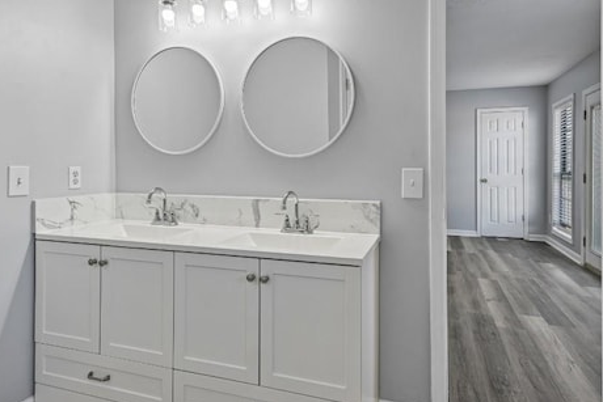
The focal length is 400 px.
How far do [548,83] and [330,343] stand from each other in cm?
634

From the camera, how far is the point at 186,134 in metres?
2.25

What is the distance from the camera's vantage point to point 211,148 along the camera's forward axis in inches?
87.2

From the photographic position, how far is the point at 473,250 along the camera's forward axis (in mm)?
5586

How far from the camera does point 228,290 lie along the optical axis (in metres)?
1.64

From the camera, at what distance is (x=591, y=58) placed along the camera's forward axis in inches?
176

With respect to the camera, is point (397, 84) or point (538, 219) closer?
point (397, 84)

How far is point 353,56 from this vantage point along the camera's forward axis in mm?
1895

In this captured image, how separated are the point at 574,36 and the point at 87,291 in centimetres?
472

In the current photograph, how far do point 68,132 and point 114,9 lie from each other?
2.69 feet

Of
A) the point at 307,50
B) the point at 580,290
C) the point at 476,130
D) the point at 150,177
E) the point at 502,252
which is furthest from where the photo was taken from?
the point at 476,130

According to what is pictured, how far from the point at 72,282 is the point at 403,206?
1.56m

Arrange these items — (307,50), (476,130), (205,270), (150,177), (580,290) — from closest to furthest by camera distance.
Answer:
(205,270), (307,50), (150,177), (580,290), (476,130)

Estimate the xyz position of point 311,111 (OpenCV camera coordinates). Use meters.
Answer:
(0.05, -0.45, 1.99)

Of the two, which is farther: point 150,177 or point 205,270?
point 150,177

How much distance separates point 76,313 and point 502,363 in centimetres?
232

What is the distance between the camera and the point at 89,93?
7.38 feet

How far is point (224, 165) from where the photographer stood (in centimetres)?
220

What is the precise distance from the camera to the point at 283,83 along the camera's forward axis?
2.03m

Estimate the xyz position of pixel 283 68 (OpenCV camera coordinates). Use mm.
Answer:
(-88, -682, 2022)

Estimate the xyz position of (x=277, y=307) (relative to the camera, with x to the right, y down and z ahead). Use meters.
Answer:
(-0.09, 0.40, 1.58)

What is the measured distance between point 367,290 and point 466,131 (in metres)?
5.80

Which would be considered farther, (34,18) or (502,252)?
(502,252)
